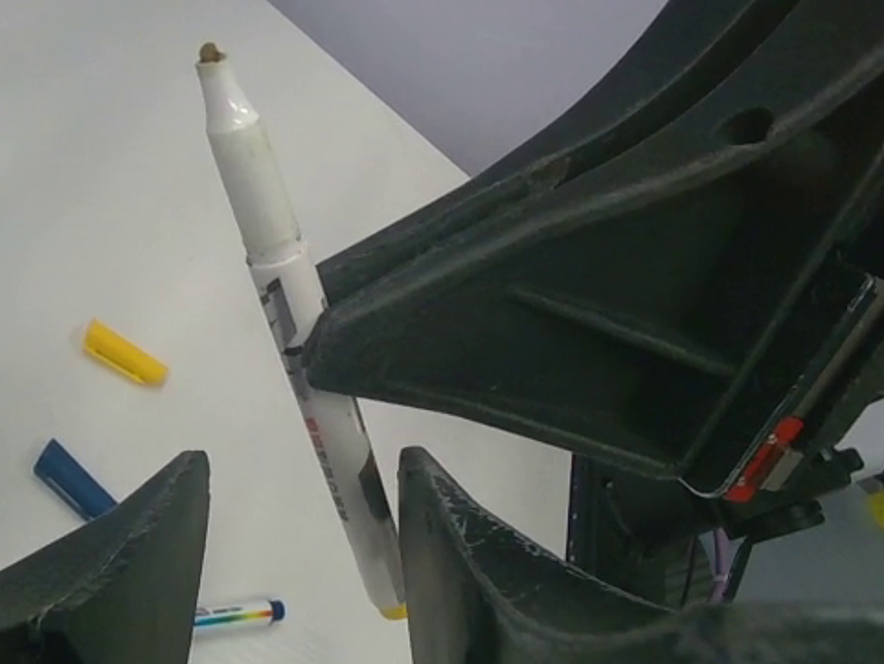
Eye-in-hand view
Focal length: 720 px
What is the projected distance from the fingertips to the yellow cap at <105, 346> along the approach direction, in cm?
about 13.9 cm
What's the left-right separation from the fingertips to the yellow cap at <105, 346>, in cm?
9.9 cm left
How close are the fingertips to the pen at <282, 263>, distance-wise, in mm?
about 56 mm
